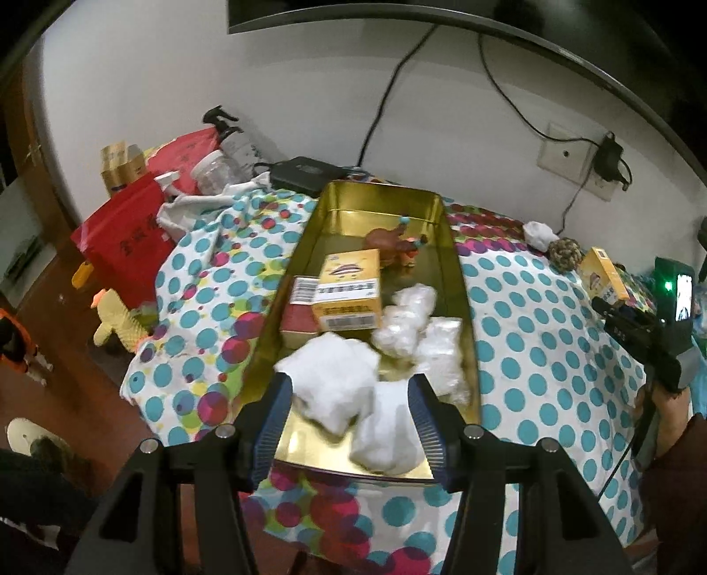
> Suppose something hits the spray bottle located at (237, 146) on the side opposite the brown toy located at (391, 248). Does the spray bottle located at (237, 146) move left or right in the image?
right
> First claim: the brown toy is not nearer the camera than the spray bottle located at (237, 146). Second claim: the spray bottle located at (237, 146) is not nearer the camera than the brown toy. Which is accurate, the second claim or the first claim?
the second claim
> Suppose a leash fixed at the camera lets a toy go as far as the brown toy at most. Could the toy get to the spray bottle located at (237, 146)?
no
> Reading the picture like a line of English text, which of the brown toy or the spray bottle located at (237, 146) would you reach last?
the brown toy
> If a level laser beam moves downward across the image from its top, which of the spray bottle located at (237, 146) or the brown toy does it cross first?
the spray bottle
